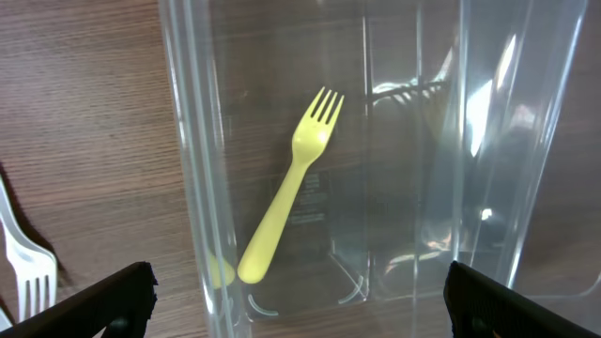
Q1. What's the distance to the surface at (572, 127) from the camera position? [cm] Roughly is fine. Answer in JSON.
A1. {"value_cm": 28}

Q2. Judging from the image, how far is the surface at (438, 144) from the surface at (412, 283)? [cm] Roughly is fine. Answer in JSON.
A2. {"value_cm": 13}

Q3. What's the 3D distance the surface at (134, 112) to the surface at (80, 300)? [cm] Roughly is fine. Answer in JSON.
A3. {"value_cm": 17}

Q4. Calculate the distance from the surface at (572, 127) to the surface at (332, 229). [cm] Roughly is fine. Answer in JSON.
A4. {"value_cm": 24}

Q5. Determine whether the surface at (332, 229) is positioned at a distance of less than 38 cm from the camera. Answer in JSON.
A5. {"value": true}

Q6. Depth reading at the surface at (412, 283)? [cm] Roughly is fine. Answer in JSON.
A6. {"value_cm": 28}

